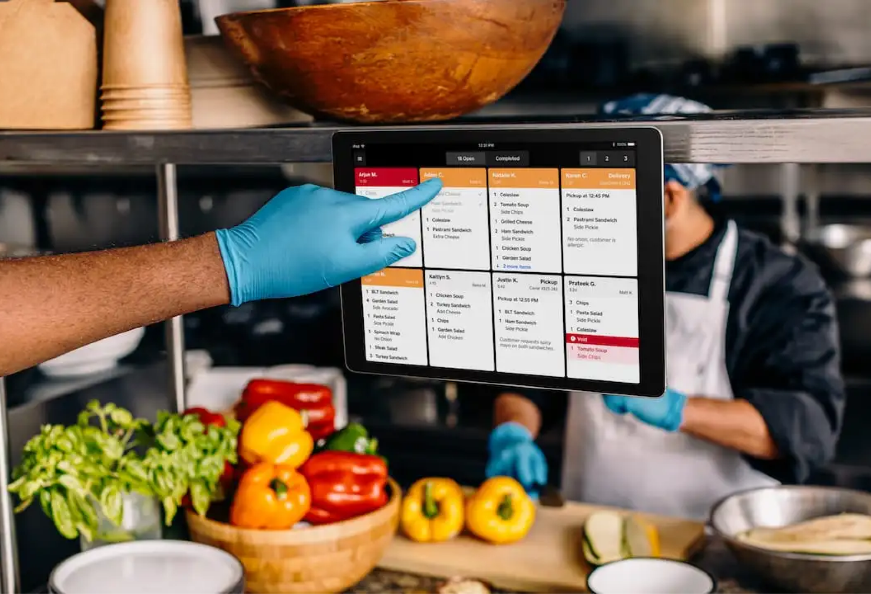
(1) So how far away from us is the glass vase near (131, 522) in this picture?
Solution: roughly 1.69 m
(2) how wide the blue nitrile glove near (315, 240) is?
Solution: roughly 0.09 m
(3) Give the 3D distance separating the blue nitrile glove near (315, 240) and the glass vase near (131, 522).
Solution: roughly 0.42 m
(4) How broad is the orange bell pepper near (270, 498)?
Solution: roughly 0.08 m
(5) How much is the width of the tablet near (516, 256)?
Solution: roughly 0.29 m
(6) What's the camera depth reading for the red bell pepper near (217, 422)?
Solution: roughly 1.76 m
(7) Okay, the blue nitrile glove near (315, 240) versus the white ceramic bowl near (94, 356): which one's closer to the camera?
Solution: the blue nitrile glove
